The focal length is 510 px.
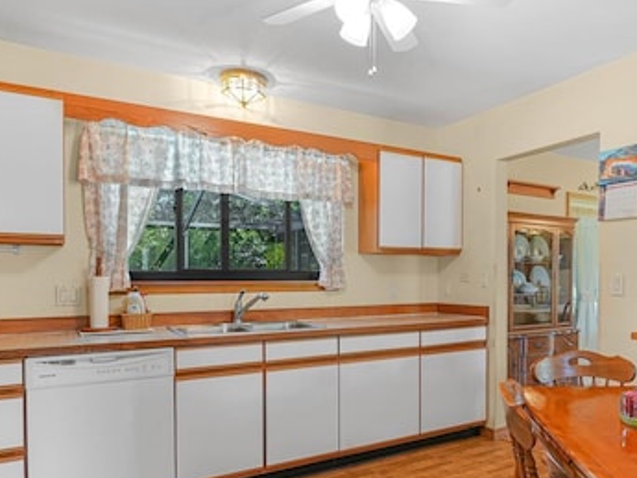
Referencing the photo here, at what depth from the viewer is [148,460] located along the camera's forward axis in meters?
2.74

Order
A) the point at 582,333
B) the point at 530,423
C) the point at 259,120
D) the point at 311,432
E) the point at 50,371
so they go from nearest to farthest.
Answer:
the point at 530,423
the point at 50,371
the point at 311,432
the point at 259,120
the point at 582,333

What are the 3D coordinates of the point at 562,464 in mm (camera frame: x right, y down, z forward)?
(751, 698, 1422)

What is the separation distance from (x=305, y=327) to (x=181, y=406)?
918 millimetres

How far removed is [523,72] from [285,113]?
165 cm

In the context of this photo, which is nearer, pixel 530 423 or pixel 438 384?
pixel 530 423

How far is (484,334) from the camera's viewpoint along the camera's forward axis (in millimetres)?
3751

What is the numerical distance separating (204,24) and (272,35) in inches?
13.3

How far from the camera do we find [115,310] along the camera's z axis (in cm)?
333

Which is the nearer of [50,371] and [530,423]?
[530,423]

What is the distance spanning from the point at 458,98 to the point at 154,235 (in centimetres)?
226

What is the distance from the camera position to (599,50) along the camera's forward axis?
277 centimetres

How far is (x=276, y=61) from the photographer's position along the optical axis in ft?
10.8

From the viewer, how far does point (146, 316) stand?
3218 millimetres

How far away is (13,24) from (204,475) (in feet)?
8.23

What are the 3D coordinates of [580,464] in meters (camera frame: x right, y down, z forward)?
(0.70, 0.60, 1.22)

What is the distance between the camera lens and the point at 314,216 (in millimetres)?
3869

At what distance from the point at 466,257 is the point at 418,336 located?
0.92m

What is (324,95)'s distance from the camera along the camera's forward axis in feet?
12.3

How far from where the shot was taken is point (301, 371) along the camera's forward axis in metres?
3.13

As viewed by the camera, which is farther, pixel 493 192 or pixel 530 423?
pixel 493 192

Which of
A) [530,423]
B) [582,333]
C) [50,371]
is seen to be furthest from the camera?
[582,333]

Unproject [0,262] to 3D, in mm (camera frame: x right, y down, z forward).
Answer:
(-1656, 156, 3137)
